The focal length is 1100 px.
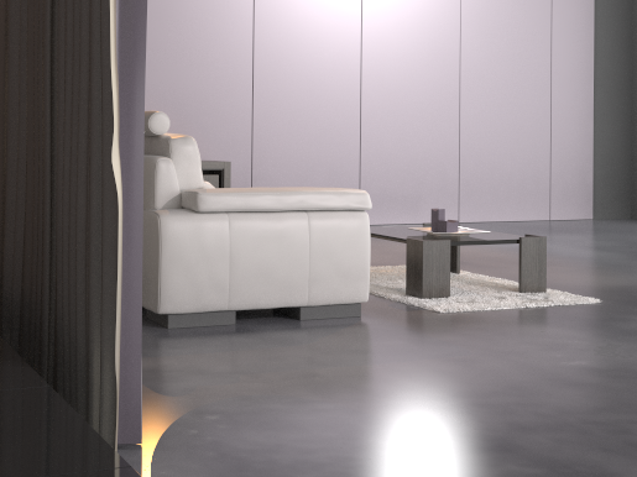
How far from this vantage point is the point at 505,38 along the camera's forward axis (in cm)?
990

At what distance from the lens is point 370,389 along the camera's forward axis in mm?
3346

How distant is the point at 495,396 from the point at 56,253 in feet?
4.52

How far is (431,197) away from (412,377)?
626cm

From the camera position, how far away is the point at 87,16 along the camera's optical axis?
2.34 m

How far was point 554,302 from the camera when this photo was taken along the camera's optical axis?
508cm

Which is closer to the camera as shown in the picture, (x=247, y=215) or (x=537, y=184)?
(x=247, y=215)

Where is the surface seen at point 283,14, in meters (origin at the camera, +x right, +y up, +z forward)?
(-0.28, 1.85, 8.92)

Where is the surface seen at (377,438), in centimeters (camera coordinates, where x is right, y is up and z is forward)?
(15, -50, 282)

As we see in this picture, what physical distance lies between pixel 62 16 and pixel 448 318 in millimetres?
2569

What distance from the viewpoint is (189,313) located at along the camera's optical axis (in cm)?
432

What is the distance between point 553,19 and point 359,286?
626 centimetres

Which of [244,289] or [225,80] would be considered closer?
[244,289]

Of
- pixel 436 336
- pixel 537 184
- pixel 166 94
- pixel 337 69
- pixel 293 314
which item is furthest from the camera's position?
pixel 537 184

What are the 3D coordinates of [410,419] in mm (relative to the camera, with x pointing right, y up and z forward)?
(243, -480, 3011)

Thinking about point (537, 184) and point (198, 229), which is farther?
point (537, 184)

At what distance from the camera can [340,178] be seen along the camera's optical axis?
9289mm

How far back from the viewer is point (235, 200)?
4344 mm

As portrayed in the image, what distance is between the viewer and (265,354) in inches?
152

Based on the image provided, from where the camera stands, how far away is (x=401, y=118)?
9493 mm

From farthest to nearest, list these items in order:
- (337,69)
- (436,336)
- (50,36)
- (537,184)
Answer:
(537,184) > (337,69) > (436,336) > (50,36)

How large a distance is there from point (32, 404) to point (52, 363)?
3.06 ft

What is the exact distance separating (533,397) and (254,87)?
594cm
